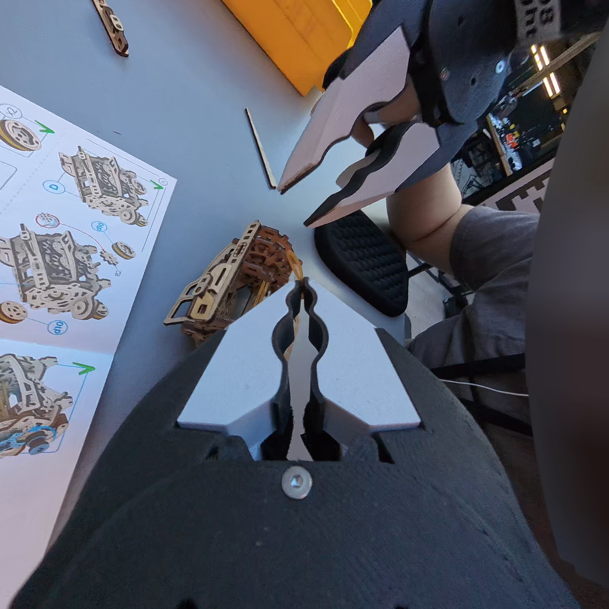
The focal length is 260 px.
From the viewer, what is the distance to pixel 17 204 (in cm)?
14.7

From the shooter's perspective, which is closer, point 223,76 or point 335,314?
point 335,314

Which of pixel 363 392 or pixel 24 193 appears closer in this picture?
pixel 363 392

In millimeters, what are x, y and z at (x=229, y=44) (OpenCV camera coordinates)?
(-94, -328, 322)

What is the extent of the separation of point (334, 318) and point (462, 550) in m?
0.07

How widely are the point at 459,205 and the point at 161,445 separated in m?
0.46

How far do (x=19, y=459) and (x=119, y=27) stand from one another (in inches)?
12.48

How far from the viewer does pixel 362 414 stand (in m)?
0.07

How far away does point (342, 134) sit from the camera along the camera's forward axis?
0.15 m

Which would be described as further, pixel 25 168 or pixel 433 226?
pixel 433 226

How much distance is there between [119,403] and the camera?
0.494 ft

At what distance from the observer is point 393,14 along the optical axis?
0.13m

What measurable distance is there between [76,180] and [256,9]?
1.156 ft

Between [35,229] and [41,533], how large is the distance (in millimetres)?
156

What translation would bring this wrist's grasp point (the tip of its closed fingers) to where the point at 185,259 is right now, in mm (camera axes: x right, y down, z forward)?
(-94, -21, 50)

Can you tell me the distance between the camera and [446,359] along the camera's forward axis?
32.5 cm

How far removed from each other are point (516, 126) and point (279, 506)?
5.15 m

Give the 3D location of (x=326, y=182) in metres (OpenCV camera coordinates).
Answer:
(0.032, -0.176, 0.370)

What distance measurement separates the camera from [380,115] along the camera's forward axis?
0.610 feet

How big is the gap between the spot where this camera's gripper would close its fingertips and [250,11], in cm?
41.9

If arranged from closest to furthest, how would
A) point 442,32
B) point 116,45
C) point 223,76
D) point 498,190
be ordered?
point 442,32 < point 116,45 < point 223,76 < point 498,190

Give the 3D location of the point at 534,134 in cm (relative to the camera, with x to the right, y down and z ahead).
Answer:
(312.1, -231.1, 347.0)

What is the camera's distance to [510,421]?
249 millimetres

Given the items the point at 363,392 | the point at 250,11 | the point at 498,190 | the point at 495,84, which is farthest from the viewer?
the point at 498,190

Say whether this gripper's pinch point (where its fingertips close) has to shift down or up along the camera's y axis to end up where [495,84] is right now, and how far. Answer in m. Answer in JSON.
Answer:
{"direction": "up", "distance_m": 0.125}

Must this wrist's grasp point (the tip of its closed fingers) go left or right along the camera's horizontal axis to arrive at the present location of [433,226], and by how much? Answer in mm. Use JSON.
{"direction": "right", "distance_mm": 200}

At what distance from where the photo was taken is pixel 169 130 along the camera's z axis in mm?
228
